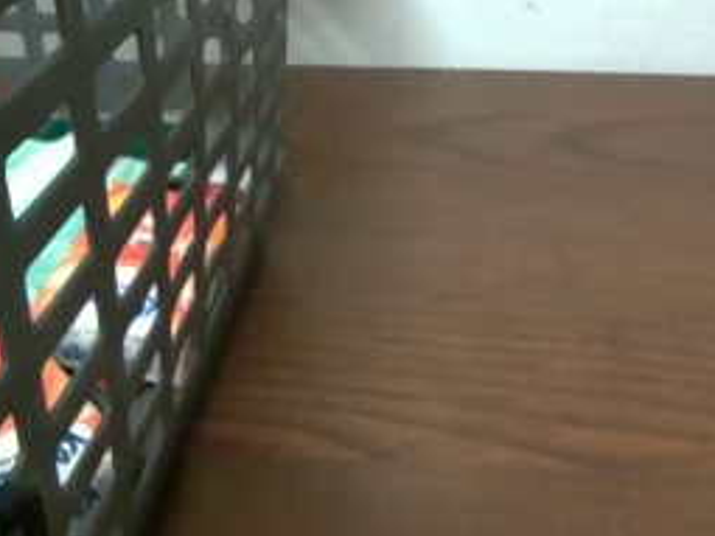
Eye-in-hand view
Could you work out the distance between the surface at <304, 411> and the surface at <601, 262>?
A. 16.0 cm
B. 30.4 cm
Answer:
A
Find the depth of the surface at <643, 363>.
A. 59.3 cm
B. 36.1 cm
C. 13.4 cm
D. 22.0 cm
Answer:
B
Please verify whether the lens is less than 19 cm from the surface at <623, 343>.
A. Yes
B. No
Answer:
B
